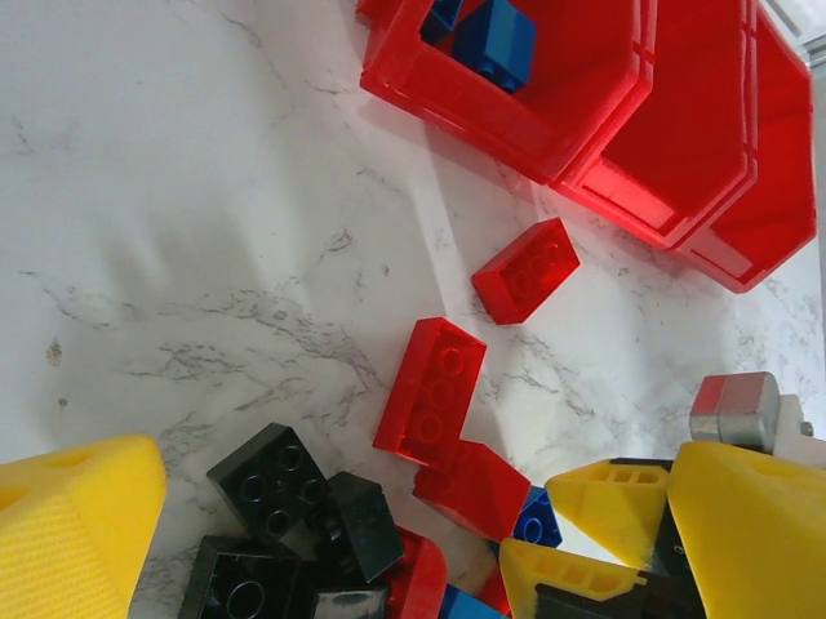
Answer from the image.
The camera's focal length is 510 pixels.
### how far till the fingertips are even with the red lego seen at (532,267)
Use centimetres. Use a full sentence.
Only counting the approach direction, the red lego seen at (532,267) is forward of the fingertip plane by 18.0 centimetres.

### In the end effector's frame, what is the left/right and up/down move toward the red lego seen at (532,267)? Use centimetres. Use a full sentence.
The in-plane displacement from the gripper axis to the red lego seen at (532,267) amounts to 6.1 centimetres right and 4.3 centimetres down.

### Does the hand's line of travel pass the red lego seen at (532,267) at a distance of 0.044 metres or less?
nope

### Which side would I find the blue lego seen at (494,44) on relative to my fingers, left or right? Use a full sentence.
Relative to my fingers, the blue lego seen at (494,44) is on my right.

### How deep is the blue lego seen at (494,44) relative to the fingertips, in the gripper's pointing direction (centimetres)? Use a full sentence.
Measured along the approach axis, the fingertips are short of the blue lego seen at (494,44) by 21.7 centimetres.

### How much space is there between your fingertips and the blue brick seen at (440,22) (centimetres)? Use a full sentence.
The distance separating the blue brick seen at (440,22) from the fingertips is 22.4 centimetres.

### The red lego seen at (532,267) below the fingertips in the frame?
Nope.

